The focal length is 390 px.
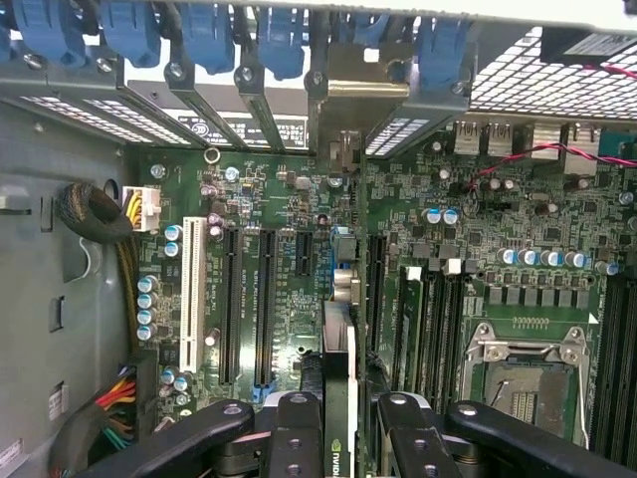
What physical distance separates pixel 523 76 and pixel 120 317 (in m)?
0.226

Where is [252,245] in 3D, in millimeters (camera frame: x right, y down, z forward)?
(-37, 1, 224)

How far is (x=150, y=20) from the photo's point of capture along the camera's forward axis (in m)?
0.100

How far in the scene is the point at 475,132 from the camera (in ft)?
0.676

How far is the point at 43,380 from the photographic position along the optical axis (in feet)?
0.524

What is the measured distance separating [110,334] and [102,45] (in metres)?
0.154

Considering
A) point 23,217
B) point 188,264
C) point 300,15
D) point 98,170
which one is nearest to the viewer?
point 300,15

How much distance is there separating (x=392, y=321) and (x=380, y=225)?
0.056 metres

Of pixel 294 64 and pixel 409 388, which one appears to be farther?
pixel 409 388

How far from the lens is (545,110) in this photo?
18.1cm

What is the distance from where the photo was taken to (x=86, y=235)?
16.2 cm

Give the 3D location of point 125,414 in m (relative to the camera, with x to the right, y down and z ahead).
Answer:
(-0.102, 0.091, 0.206)

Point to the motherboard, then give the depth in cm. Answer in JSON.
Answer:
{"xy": [289, 259], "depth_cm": 22.6}

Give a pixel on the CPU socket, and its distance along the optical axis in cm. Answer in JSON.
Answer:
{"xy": [523, 373], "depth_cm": 23.2}

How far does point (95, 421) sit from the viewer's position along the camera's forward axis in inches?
6.90

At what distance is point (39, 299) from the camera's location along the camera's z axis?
15.5 centimetres

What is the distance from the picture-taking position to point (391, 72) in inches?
4.39

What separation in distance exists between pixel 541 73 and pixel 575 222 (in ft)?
0.413

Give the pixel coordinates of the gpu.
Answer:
(341,339)

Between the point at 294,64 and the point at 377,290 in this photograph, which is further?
the point at 377,290
